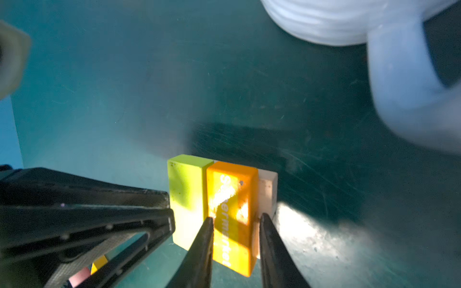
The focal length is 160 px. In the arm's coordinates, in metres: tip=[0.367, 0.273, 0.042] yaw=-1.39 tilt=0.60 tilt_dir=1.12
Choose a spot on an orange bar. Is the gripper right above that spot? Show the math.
Orange bar: at (233, 180)
Going straight down, the gripper lands at: (230, 224)
Offset right in the image ≈ 0.003 m
Offset up in the image ≈ 0.027 m
Image right, in the arm's axes = (cos(yaw), sin(yaw)) = (cos(-1.39), sin(-1.39)) = (0.180, -0.984)
Image up, in the arm's axes = (-sin(yaw), cos(yaw)) = (0.984, 0.180)
Move = offset right × image right + offset up × image up = 0.003 × (0.180, -0.984) + 0.027 × (0.984, 0.180) = (0.027, 0.002) m
Goal = tip + move = (0.367, 0.273) + (0.027, 0.002) = (0.394, 0.275) m
Length of the move = √(0.027² + 0.002²) = 0.027 m
Lined up (within 0.02 m)? 0.027 ≥ 0.02, so no
